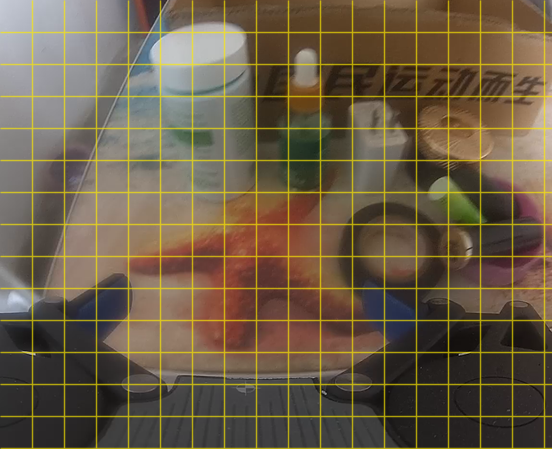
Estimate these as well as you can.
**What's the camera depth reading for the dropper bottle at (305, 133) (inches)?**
7.8 in

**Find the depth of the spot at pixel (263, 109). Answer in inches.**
9.3 in

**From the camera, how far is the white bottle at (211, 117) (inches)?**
7.0 in

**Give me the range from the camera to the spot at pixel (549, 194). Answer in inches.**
9.2 in

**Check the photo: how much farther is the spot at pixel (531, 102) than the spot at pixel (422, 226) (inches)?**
1.2 in

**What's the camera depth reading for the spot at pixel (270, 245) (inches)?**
8.5 in

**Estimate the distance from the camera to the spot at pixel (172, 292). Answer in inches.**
7.9 in

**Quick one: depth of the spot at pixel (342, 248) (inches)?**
7.8 in

